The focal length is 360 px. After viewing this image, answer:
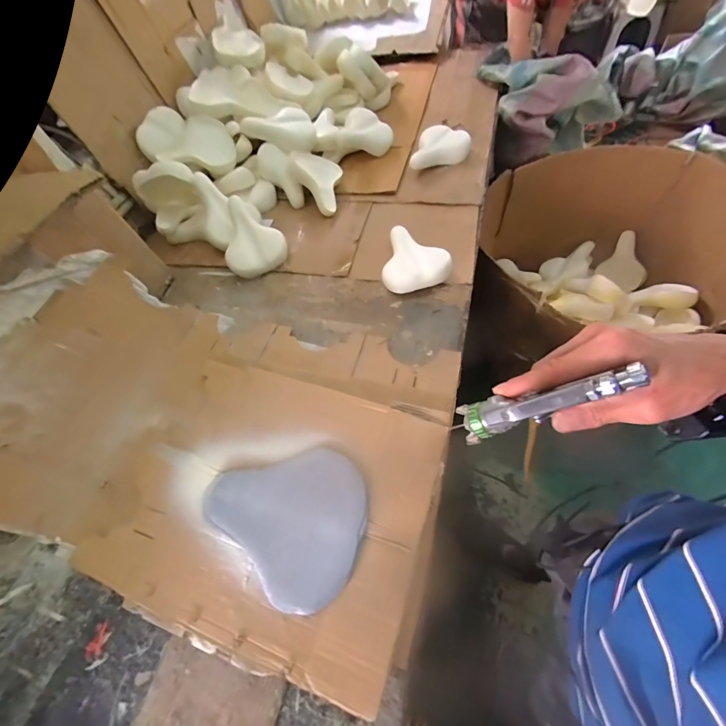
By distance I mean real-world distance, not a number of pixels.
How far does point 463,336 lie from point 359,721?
75.2 centimetres

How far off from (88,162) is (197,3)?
93.5 centimetres

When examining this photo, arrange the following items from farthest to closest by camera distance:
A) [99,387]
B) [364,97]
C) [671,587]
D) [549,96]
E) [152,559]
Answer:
1. [364,97]
2. [549,96]
3. [99,387]
4. [152,559]
5. [671,587]

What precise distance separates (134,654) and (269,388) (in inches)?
20.33

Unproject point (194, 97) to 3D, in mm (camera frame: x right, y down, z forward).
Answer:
(-623, -981, 1315)

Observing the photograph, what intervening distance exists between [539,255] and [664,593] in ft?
5.477

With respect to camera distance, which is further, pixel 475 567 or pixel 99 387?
pixel 475 567

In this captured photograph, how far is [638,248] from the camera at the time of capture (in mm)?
1608

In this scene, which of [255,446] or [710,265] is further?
[710,265]

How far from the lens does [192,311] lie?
102.4 cm

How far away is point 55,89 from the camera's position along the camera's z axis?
1082 mm

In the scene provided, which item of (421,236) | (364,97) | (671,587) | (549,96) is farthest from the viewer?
(364,97)

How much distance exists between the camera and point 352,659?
0.563 m

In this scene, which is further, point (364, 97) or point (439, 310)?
point (364, 97)

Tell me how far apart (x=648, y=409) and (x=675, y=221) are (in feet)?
5.722

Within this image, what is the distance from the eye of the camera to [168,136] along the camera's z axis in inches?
50.48

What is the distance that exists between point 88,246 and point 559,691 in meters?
1.286

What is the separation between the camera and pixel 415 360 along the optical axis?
2.771 feet

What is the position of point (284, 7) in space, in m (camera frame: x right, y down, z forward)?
(-0.458, -2.061, 2.065)

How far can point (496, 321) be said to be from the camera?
125.8 centimetres

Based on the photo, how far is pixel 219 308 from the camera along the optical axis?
3.451 ft

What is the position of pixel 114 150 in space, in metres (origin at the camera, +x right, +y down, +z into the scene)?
(-0.864, -0.737, 1.236)

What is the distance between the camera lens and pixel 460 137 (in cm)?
131.2
